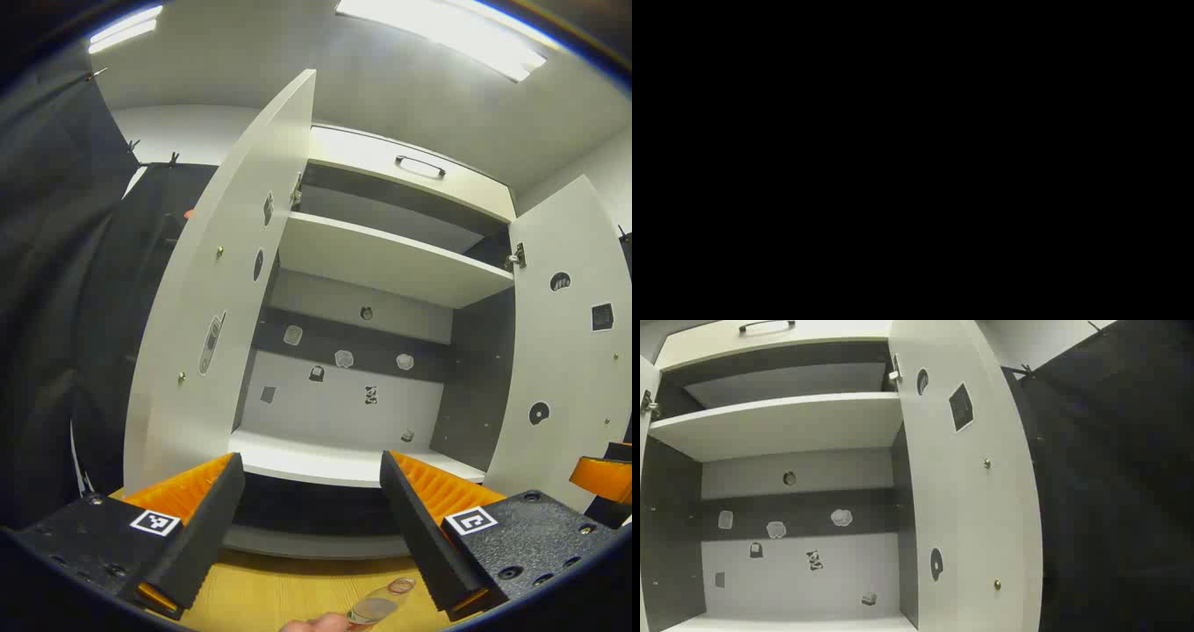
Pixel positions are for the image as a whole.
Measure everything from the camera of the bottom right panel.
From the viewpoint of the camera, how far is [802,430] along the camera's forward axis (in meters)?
0.593

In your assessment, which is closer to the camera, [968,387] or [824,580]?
[968,387]

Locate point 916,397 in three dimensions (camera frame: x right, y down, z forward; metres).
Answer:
(0.005, -0.138, 0.441)

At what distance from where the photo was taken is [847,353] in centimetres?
56.7

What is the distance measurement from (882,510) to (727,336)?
615 mm

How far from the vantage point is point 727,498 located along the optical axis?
2.150 ft

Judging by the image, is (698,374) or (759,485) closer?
(698,374)

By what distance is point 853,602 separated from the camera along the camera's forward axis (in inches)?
26.28

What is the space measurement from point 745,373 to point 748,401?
0.140 metres

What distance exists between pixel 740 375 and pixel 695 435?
19.0cm

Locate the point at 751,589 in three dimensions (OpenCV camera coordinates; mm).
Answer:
(-422, 330, 607)

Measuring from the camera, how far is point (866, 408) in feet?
1.798

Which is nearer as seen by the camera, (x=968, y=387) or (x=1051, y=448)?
(x=968, y=387)

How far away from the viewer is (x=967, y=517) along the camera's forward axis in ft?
0.955

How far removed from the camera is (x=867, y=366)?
635 millimetres

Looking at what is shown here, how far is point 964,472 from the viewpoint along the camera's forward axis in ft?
0.980

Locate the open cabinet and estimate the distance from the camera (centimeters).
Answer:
(790, 471), 72.8 centimeters

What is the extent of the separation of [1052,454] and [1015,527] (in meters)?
1.087
